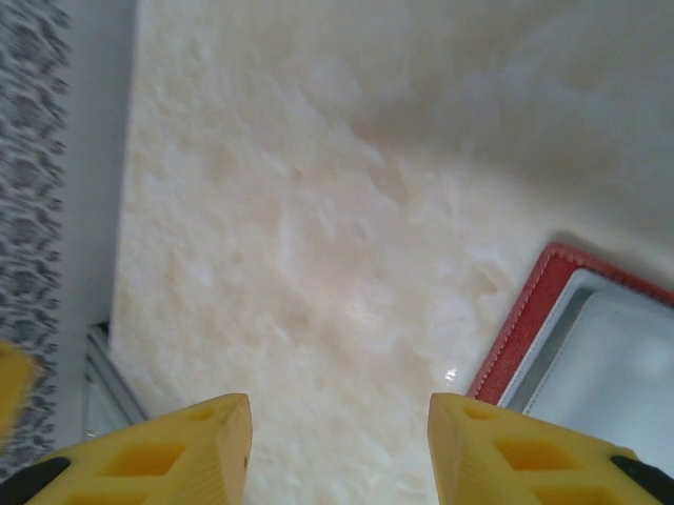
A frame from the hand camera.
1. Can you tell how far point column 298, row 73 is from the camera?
23 cm.
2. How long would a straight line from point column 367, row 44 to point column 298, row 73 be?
5 cm.
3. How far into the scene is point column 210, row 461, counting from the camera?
7 cm.
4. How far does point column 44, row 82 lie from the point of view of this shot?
38 cm.
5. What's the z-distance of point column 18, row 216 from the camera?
41 cm.
